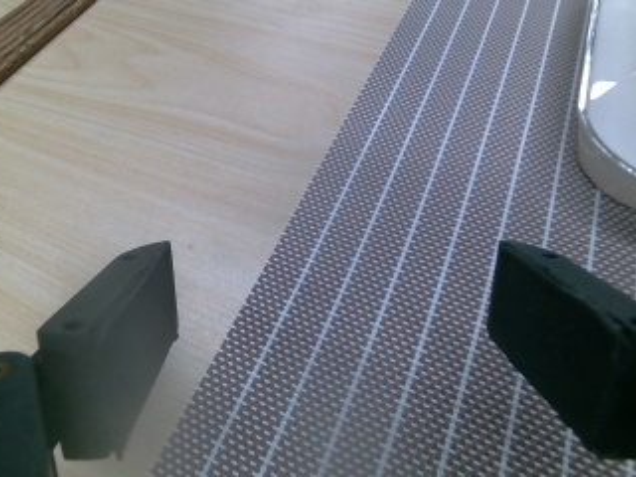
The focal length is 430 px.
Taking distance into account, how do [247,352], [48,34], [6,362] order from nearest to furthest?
[6,362] → [247,352] → [48,34]

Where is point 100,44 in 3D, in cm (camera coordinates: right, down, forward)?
(-10.5, -9.3, 20.1)

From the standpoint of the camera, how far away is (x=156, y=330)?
0.084 meters

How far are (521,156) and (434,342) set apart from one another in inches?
3.02

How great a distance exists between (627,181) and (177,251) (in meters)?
0.135

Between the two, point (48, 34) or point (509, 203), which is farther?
point (48, 34)

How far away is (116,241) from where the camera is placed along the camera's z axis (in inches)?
5.54

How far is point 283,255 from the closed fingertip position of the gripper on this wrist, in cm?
2.6

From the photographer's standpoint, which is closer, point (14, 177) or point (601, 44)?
point (14, 177)

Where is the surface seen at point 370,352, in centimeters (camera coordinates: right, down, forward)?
(1.4, 3.1, 11.7)

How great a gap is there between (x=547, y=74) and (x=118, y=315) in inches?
7.09

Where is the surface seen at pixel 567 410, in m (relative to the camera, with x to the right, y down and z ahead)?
(0.042, 0.029, 0.075)

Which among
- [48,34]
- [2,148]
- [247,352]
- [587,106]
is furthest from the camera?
[48,34]

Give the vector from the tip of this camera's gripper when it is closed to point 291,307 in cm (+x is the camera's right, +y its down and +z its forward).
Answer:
(-1.1, 1.3, 1.2)

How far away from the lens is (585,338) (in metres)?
0.071

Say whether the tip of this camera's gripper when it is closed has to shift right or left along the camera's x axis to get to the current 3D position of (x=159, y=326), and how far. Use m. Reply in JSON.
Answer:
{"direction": "left", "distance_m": 0.035}

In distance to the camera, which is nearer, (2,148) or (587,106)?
(587,106)

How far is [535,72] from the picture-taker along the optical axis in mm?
176

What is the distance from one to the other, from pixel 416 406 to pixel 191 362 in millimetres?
61

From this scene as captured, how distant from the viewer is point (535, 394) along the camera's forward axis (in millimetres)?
110

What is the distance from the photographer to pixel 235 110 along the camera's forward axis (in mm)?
172

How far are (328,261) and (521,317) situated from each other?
0.196 feet

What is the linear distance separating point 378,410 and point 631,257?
0.287 ft

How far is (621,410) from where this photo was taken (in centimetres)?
6.7

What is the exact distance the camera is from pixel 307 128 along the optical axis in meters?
0.165

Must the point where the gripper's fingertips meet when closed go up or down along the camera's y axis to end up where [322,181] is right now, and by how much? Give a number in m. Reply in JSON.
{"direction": "up", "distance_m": 0.026}

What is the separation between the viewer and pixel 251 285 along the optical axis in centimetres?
13.0
